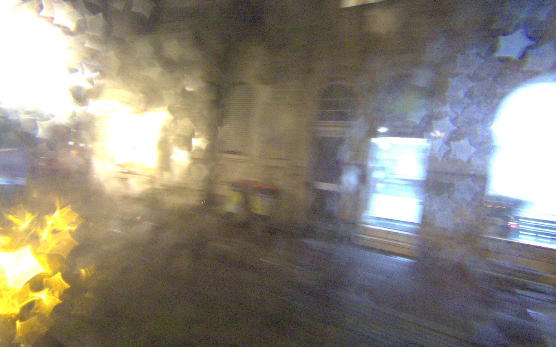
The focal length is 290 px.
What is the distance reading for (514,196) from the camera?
5.19 metres

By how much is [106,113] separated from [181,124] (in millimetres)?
2042

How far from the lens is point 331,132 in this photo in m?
7.09

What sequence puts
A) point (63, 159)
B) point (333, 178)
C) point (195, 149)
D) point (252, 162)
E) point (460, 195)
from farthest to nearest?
point (63, 159)
point (195, 149)
point (252, 162)
point (333, 178)
point (460, 195)

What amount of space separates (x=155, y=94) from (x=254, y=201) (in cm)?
540

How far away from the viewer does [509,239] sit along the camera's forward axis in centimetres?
520

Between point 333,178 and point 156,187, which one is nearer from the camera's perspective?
point 333,178

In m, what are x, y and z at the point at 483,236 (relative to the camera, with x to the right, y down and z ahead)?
(3.82, 1.00, 5.34)

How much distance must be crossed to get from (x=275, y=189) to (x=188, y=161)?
353 cm

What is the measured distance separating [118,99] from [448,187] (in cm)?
872

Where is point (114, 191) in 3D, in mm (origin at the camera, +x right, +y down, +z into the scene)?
(-5425, 318, 9428)

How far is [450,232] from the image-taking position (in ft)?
18.3

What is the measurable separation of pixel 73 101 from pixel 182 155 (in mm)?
48425

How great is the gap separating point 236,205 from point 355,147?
3037mm

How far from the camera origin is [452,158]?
5.72 metres

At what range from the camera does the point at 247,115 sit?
8169 mm

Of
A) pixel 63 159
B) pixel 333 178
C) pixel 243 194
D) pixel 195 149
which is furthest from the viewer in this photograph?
pixel 63 159

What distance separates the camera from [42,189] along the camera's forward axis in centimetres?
908

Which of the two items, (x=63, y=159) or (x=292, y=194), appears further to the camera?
(x=63, y=159)

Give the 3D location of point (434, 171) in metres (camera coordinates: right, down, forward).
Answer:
(3.19, -0.19, 5.88)

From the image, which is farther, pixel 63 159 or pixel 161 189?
pixel 63 159

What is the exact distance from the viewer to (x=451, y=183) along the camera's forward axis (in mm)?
5672

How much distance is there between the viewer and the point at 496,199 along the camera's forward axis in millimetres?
5344
